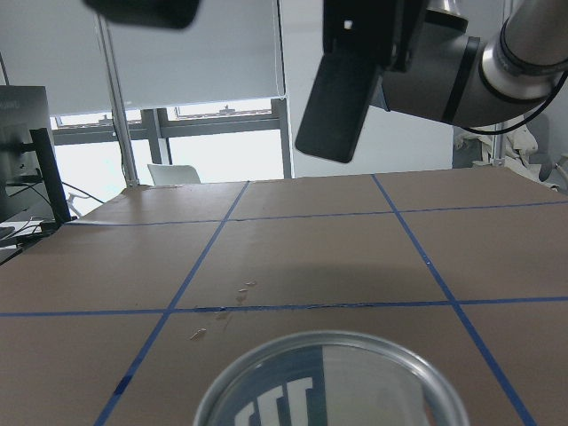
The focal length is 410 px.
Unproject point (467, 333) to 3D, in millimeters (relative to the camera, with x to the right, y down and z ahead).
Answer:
(221, 144, 497)

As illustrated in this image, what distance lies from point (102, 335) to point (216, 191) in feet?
2.372

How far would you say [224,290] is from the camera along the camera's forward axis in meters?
0.642

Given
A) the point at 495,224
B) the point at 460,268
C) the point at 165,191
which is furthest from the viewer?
the point at 165,191

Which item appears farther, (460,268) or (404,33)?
(460,268)

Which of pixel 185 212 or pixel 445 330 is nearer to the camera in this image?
pixel 445 330

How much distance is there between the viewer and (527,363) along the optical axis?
0.438 metres

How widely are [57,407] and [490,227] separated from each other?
30.40 inches

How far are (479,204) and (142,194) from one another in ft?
3.066

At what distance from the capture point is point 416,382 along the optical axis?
42.1cm

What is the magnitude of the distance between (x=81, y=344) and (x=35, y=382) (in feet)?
0.236

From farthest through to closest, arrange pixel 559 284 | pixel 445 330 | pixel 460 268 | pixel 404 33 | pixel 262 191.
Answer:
pixel 262 191 > pixel 460 268 > pixel 559 284 > pixel 445 330 > pixel 404 33

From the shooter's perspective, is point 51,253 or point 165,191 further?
point 165,191

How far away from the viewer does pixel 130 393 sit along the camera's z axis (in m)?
0.437

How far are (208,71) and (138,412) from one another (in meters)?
2.335

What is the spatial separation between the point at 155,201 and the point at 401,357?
89.6 cm

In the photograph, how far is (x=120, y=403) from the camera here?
1.391 ft

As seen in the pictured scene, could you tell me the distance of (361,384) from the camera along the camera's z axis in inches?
16.71

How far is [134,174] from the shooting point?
4.393 ft

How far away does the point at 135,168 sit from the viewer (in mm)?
1342

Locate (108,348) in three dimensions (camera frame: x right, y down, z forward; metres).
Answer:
(-0.221, 0.168, 0.518)

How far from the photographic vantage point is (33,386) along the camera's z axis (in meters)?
0.457

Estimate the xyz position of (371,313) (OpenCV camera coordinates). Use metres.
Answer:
(0.117, 0.133, 0.552)
